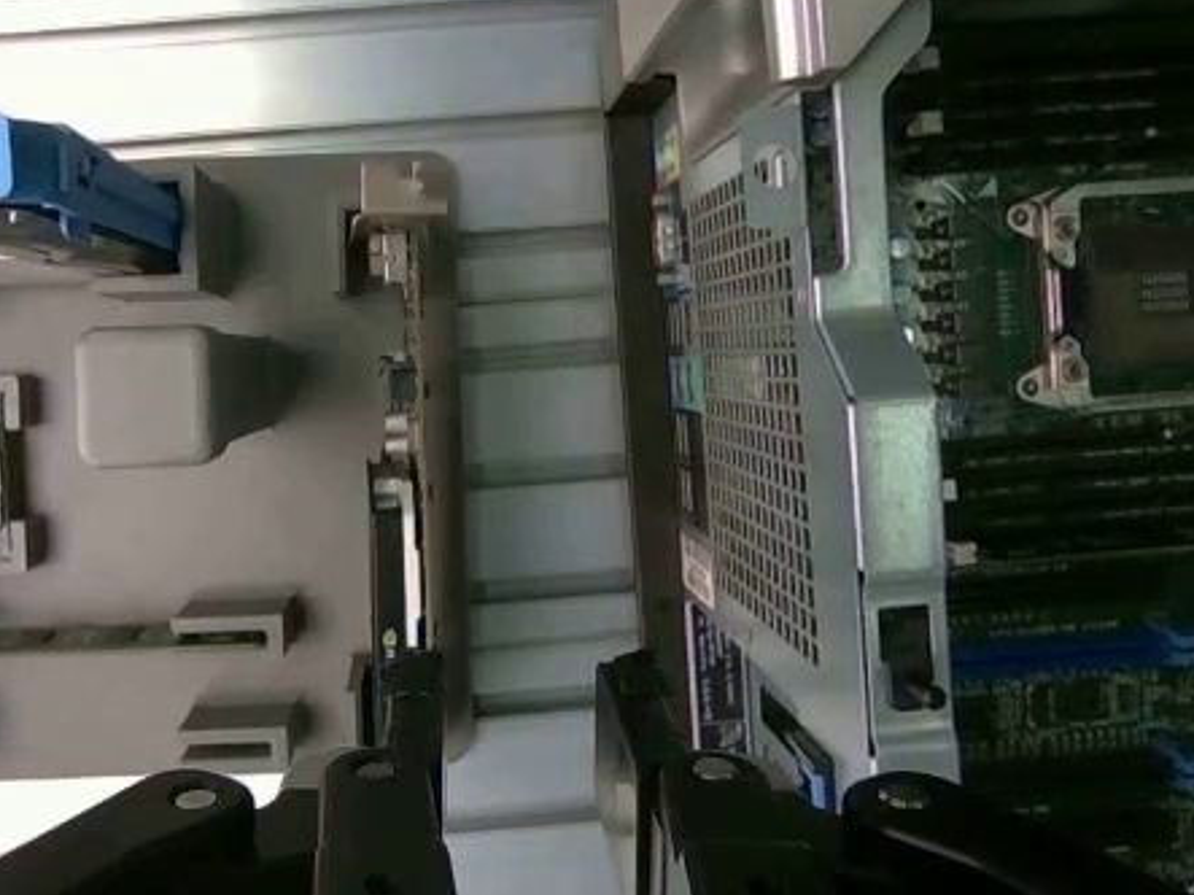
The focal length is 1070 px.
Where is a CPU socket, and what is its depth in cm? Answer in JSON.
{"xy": [1160, 273], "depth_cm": 34.6}
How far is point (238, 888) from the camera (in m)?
0.094
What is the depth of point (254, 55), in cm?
36.1
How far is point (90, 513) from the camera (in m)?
0.356
